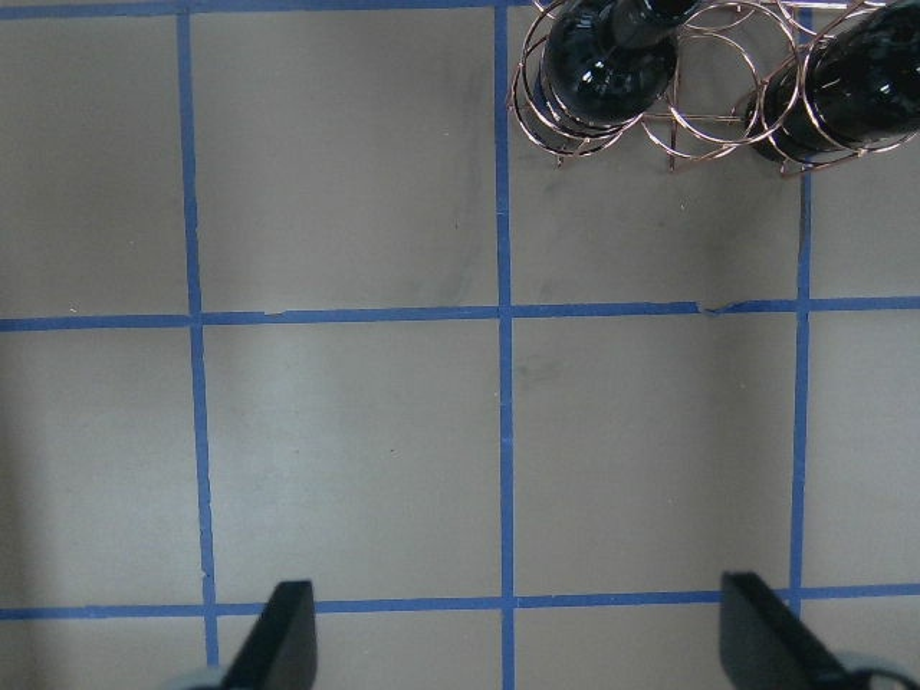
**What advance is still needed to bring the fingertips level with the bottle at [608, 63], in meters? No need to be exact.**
0.19 meters.

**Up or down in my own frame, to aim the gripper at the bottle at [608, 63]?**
Up.

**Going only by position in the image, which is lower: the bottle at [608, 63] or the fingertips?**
The fingertips.

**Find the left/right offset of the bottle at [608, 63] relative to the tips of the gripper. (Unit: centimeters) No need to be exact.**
Right by 6 centimeters.

